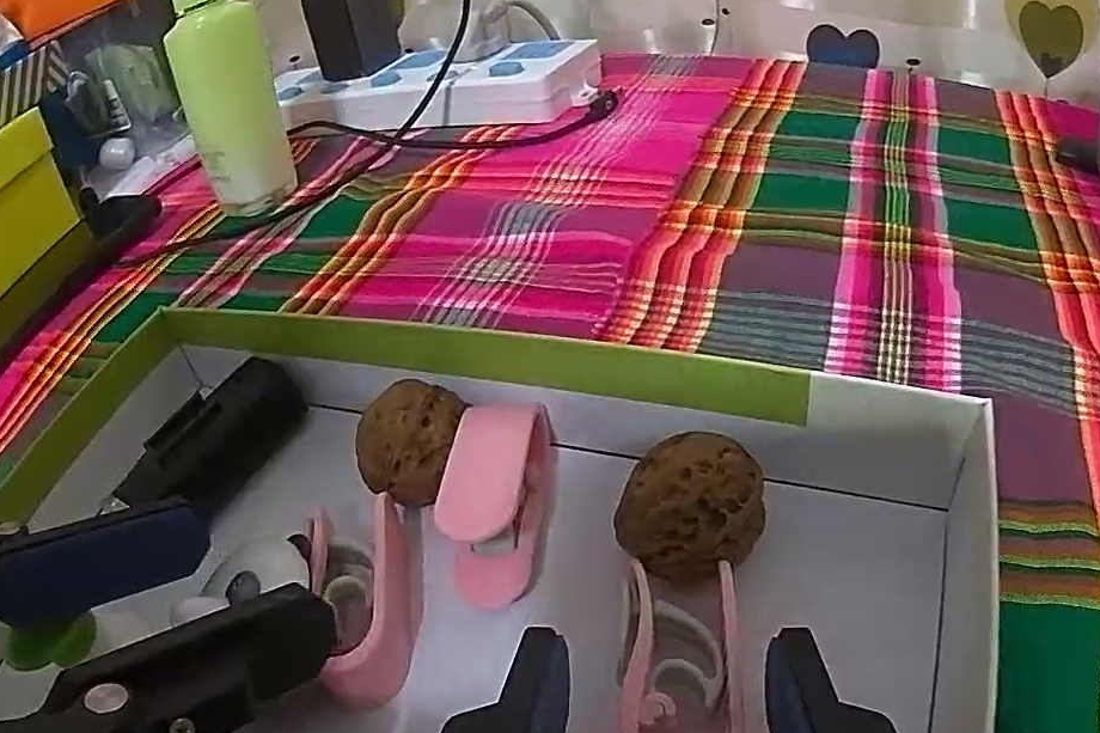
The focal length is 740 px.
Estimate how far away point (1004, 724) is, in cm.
12.7
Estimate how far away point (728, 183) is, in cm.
28.2
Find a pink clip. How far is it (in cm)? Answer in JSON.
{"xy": [495, 487], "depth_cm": 14.7}
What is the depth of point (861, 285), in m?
0.225
